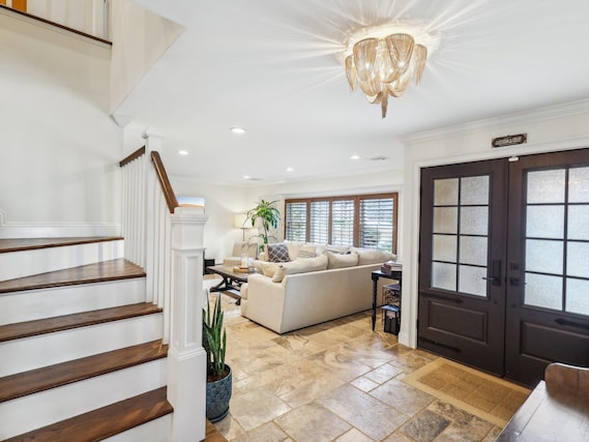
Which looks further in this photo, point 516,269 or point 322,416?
point 516,269

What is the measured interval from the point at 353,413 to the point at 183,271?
5.33 ft

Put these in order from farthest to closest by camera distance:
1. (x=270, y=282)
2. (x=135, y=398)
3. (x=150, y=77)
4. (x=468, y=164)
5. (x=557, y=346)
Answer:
(x=270, y=282) → (x=468, y=164) → (x=557, y=346) → (x=150, y=77) → (x=135, y=398)

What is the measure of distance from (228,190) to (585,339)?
7.48 metres

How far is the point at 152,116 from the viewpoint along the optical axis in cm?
294

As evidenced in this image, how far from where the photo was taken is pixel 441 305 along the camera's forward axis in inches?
125

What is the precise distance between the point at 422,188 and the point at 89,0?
3823 millimetres

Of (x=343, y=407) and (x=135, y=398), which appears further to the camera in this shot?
(x=343, y=407)

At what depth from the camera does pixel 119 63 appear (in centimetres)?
271

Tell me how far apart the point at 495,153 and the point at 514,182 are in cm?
32

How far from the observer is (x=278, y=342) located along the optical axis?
3512 mm

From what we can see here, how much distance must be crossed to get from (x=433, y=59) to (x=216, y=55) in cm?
125

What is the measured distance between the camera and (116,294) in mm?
2057

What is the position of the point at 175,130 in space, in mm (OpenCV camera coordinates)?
(-1310, -992, 3428)

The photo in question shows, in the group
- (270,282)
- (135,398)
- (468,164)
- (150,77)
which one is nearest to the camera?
(135,398)

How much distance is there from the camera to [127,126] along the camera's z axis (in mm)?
3366

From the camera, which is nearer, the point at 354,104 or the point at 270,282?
the point at 354,104

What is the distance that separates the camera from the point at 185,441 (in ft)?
5.57

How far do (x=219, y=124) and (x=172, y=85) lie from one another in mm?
941

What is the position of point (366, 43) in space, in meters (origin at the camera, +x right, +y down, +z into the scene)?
(0.37, -0.90, 1.56)

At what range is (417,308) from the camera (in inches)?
133

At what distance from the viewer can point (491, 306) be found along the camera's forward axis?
2837mm

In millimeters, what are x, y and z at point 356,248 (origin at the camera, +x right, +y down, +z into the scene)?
(1227, 552, 6091)
